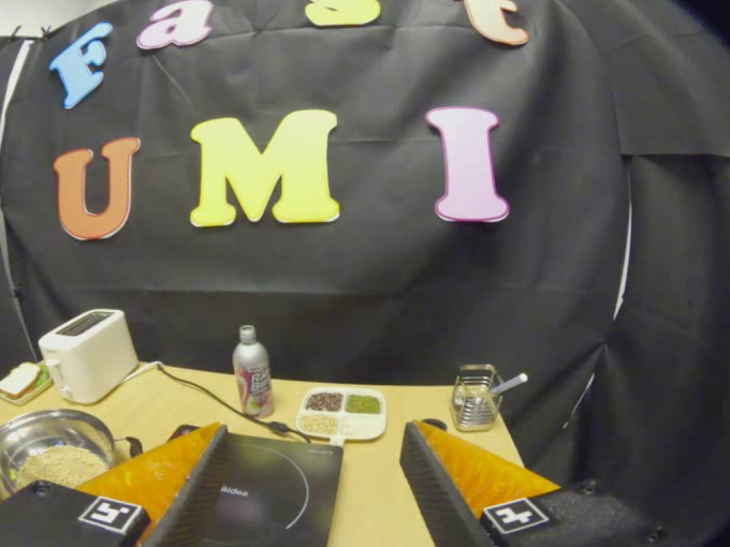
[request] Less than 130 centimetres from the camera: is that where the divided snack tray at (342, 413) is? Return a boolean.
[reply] true
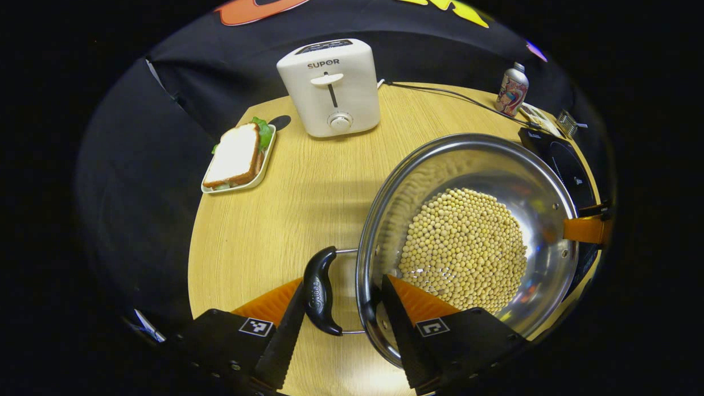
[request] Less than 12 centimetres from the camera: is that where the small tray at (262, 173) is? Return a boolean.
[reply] false
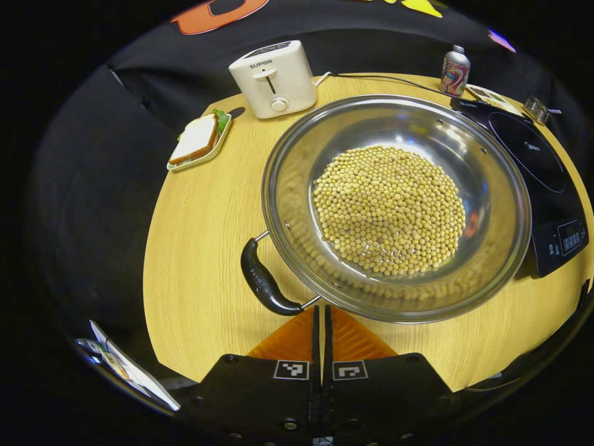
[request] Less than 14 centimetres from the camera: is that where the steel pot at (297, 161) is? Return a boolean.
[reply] false
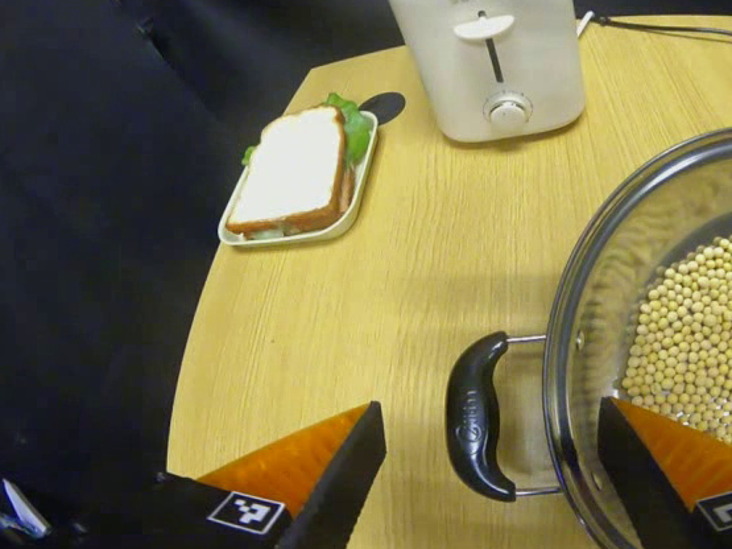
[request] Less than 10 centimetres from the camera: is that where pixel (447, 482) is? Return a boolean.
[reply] false
